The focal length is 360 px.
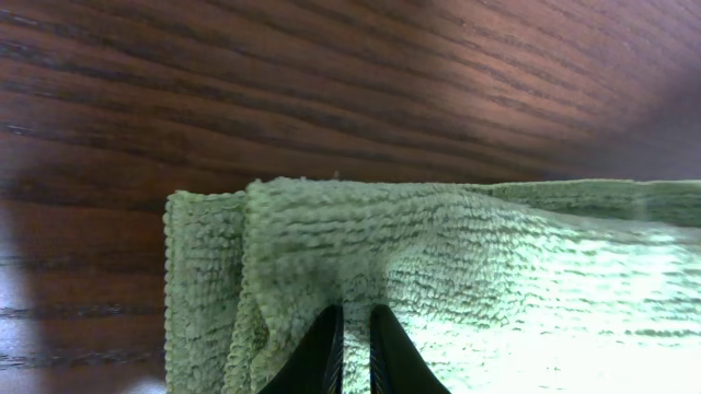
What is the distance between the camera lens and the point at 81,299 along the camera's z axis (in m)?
0.068

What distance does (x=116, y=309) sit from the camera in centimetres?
7.2

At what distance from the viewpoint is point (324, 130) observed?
3.35 inches

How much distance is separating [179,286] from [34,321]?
0.98 inches

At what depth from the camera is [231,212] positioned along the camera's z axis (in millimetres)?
76

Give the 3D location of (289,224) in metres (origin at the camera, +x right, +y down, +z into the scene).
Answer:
(-0.014, 0.006, 0.077)

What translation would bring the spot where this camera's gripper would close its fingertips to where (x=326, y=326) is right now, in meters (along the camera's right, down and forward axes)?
(-0.005, -0.005, -0.017)

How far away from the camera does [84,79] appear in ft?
0.201

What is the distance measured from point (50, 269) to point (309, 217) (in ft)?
0.161

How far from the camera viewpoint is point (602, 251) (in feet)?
0.356

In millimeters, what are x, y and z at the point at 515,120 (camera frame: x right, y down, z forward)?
(54, -25, 117)

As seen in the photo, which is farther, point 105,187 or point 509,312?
point 509,312

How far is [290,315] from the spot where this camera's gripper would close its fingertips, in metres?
0.020

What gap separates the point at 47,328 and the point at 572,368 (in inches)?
6.02

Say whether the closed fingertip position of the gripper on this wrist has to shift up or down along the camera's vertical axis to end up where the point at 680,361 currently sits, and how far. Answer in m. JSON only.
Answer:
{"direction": "down", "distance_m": 0.028}

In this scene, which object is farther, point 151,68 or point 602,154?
point 602,154

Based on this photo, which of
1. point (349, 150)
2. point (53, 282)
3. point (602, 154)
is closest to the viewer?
point (53, 282)

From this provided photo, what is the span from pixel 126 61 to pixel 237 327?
59mm

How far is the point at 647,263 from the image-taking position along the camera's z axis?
0.114m

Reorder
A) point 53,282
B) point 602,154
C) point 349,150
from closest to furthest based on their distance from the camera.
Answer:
point 53,282, point 349,150, point 602,154

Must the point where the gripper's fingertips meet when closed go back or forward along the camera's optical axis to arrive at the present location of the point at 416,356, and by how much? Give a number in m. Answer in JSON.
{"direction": "back", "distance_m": 0.029}

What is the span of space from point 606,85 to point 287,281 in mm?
142

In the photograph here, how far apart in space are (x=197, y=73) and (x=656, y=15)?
0.178m

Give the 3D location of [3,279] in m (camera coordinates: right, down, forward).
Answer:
(-0.061, 0.014, 0.062)

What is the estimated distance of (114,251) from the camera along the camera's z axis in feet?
0.227

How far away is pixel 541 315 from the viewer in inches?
4.41

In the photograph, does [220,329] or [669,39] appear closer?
[220,329]
